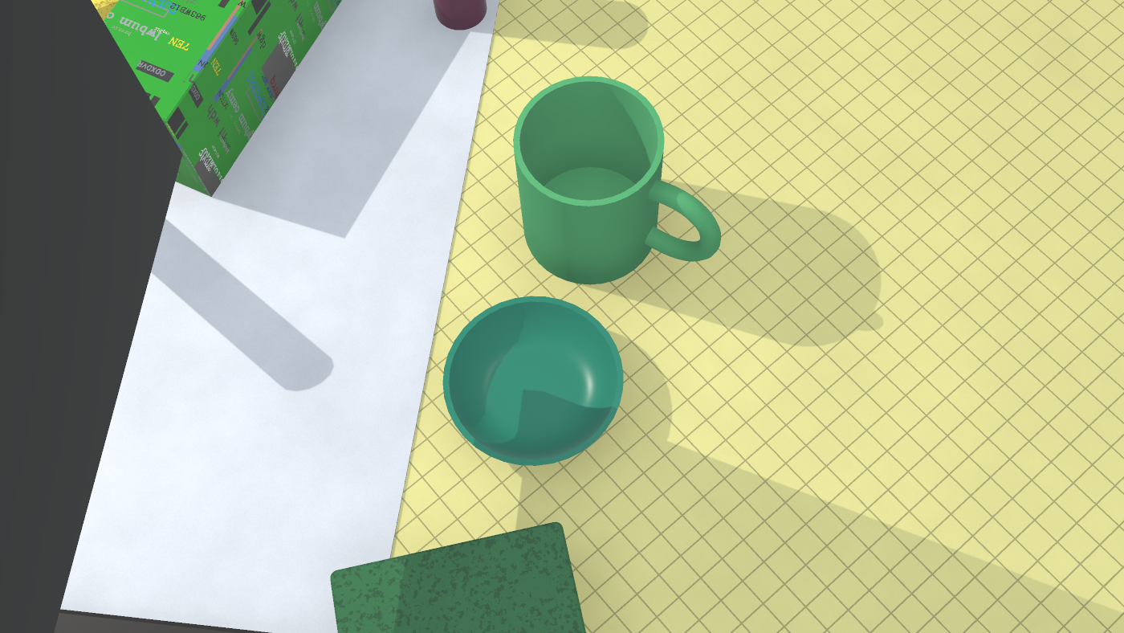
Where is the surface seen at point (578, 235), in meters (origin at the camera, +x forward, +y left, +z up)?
(0.587, -0.008, 0.038)

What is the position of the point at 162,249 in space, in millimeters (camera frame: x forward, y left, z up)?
(650, 209, 35)

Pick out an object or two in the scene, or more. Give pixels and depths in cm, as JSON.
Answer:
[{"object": "mug", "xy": [596, 162], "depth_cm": 65.4}]

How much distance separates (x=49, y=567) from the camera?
43.3 centimetres

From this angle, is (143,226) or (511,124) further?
(511,124)

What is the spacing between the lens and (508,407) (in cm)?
60.7

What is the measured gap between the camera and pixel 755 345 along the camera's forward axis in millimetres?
620

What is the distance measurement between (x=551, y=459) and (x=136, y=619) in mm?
202

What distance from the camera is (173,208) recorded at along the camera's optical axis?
66.0 cm

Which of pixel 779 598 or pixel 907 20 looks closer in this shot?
pixel 779 598

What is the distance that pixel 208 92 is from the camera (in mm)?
617

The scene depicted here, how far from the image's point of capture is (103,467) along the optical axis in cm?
60.3

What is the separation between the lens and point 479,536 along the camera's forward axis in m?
0.586

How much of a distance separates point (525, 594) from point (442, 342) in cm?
14.5

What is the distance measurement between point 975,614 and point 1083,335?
0.505 ft

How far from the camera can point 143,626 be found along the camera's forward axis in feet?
1.845

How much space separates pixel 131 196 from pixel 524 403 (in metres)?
0.217

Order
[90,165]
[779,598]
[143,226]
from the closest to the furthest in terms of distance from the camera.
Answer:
[90,165] < [143,226] < [779,598]
